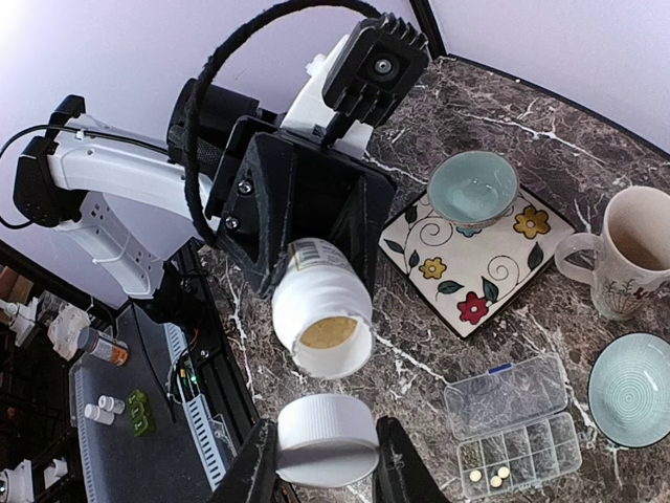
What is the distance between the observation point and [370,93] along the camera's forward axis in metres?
0.157

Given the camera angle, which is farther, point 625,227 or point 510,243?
point 510,243

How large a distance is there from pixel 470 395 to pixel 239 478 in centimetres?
36.6

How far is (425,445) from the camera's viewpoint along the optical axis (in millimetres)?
353

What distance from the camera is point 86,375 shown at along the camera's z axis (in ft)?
2.346

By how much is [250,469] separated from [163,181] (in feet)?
0.910

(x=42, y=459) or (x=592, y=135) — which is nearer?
(x=592, y=135)

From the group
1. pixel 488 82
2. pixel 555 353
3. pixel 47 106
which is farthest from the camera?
pixel 488 82

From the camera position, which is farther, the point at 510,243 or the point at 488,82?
the point at 488,82

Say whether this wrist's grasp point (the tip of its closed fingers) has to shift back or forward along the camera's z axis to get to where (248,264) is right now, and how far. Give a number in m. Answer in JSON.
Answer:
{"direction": "forward", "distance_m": 0.054}

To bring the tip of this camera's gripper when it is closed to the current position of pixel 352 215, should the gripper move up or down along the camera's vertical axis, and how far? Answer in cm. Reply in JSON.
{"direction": "up", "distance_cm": 7.0}

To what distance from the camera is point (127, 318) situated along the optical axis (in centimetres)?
74.0

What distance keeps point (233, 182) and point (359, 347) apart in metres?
0.113

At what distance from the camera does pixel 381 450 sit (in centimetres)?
8.0

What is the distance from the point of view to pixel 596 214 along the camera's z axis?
1.255ft

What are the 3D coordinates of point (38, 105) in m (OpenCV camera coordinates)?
(-0.496, -0.253, 0.446)

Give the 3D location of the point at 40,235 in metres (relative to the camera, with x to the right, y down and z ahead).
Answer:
(-0.585, -0.035, 0.577)

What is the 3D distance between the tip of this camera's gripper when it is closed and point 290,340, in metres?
0.030

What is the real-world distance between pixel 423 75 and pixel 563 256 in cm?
56.2

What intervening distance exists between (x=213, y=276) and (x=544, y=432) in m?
0.598

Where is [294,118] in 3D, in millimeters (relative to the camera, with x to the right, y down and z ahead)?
(-17, -74, 190)

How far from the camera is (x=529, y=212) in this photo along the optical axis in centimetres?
42.3

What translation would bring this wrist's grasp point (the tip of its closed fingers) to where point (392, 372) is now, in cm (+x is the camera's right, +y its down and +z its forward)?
(8.2, 9.6, 32.6)

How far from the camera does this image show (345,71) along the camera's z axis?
0.149m

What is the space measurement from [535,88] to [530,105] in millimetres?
54

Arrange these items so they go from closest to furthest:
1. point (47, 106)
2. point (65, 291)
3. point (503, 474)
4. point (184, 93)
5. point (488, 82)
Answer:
point (184, 93)
point (503, 474)
point (47, 106)
point (488, 82)
point (65, 291)

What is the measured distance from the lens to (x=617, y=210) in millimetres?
258
